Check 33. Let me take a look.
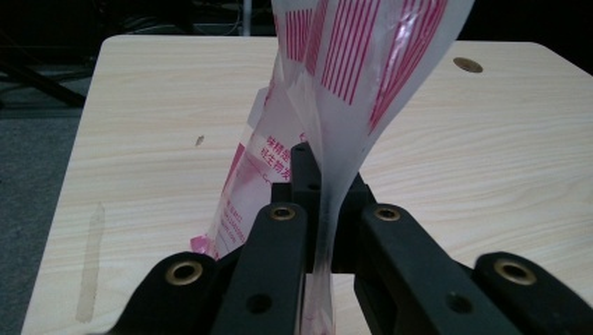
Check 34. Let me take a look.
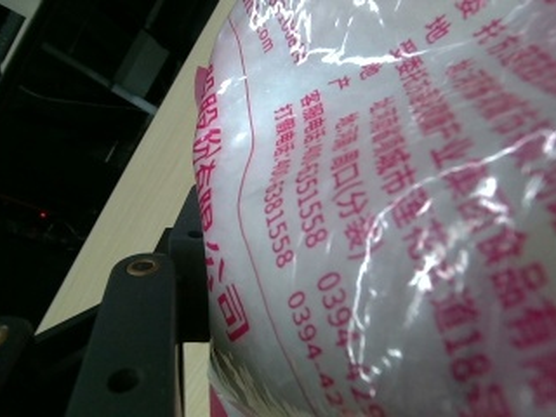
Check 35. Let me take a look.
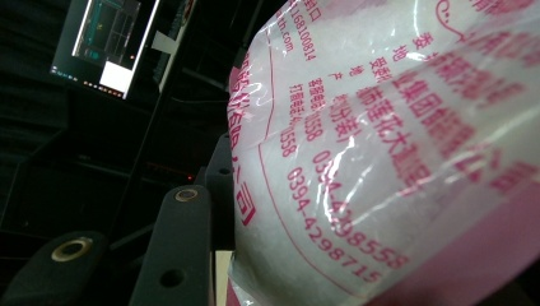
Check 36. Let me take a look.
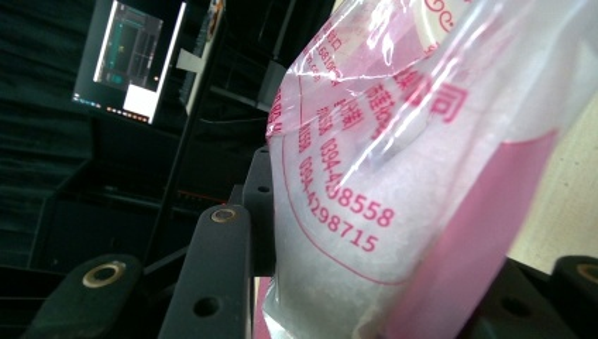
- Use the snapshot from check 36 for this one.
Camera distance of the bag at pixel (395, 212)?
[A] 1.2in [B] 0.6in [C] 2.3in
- C
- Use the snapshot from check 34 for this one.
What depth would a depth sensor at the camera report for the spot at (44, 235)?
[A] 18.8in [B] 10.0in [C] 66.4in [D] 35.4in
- C
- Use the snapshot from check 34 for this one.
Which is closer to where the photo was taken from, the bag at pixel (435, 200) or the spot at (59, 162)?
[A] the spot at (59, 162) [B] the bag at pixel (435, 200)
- B
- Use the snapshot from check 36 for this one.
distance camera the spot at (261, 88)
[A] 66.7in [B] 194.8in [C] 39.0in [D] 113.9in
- A
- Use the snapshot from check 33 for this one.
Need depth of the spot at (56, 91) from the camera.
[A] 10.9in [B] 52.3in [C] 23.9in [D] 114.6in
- B
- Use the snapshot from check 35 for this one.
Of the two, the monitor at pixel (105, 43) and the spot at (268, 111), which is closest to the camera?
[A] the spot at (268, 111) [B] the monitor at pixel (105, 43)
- A
